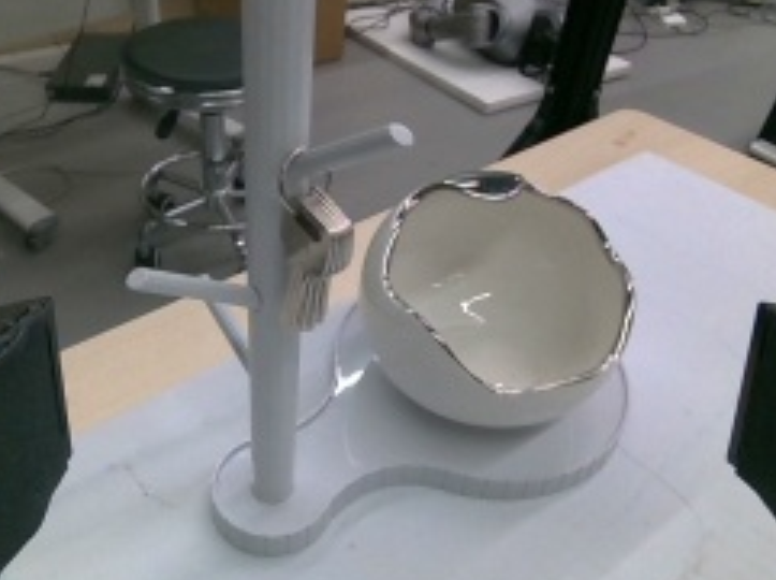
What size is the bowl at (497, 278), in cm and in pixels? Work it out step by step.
Actual size ≈ 12.8 cm
Edges: (376, 241), (615, 367)
Size in the image = √((615 - 376)² + (367 - 241)²) = 270 px
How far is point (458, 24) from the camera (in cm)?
229.5
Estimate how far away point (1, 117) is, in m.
1.969
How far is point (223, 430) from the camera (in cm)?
37.3
